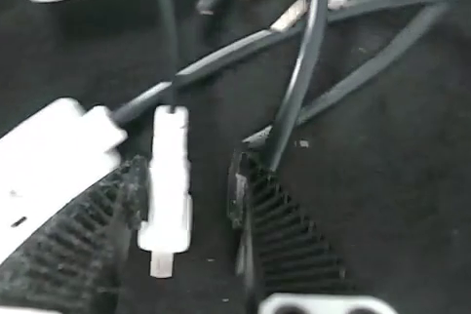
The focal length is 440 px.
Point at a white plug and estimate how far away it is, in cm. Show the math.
Position in the image: (164, 235)
Opposite edges: (161, 277), (172, 113)
Size in the image = sqrt((172 - 161)**2 + (277 - 113)**2) = 164 px
Physical size ~ 4.5 cm
Depth = focal length * physical size / size in the image = 440 * 4.5 / 164 = 12.1 cm
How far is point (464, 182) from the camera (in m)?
0.135
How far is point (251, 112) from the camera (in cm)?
13.0
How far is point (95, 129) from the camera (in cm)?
11.7
